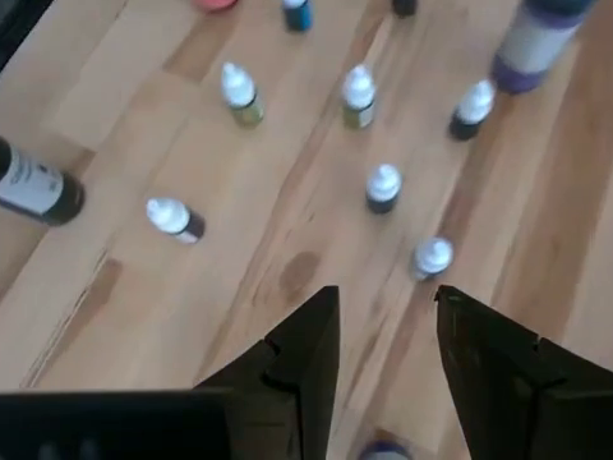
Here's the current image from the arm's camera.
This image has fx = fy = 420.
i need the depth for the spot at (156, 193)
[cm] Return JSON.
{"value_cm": 27.0}

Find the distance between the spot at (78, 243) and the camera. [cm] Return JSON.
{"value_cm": 26.7}

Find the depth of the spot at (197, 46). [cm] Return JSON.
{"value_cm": 29.4}

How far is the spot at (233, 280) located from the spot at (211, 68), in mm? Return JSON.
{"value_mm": 146}

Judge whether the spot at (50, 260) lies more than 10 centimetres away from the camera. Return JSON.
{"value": true}

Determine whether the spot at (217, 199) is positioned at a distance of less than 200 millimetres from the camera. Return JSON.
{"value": false}

